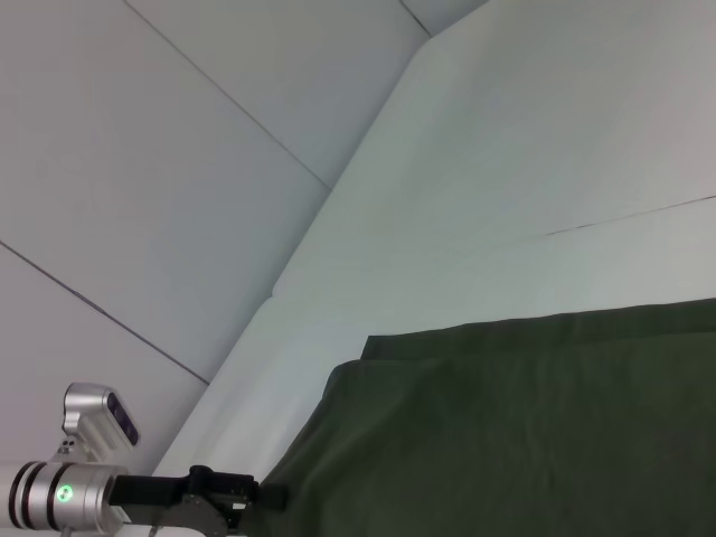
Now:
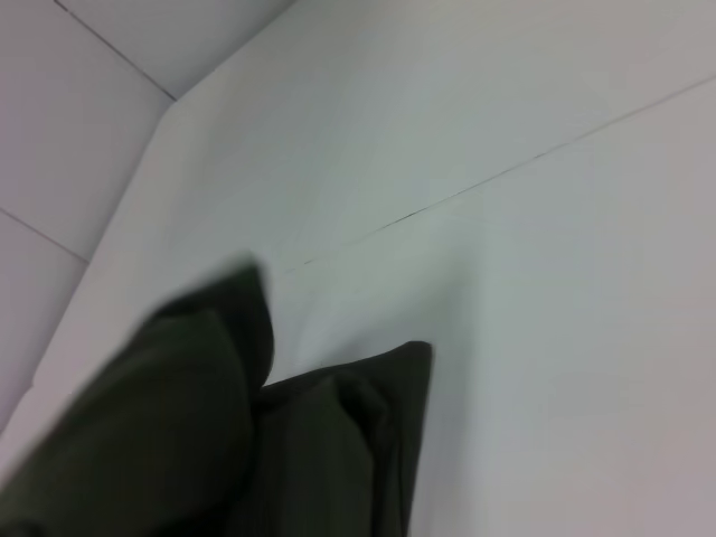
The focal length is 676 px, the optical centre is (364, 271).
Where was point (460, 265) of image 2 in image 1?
out of view
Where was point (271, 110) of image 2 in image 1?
[543, 55]
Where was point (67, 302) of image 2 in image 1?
[308, 223]
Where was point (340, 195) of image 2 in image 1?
[628, 158]
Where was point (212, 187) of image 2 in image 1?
[467, 131]
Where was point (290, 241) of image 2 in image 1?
[560, 200]
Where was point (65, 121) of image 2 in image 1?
[328, 50]
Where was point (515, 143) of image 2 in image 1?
out of view
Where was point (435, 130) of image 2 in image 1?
out of view
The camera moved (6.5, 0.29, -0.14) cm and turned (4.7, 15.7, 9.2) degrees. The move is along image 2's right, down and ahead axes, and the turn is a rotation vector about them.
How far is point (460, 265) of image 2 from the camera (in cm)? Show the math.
Same point in image 1: out of view, so can't triangulate
Depth ≈ 43.0 cm
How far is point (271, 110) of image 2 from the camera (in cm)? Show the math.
Same point in image 1: (543, 55)
Lens distortion: small
Corrected for the turn = (543, 55) rotated by (-4.7, -15.7, -9.2) degrees = (322, 110)
Shift in x = 322 - 271 = 51 px
Pixels from centre = 322 - 364 = -42 px
Depth = (focal length * move right - pixels from centre * move ahead) / shift = (676 * 6.5 - (-42) * (-0.14)) / 51 = (4394 - 5.88) / 51 = 4388.12 / 51 = 86.0 cm
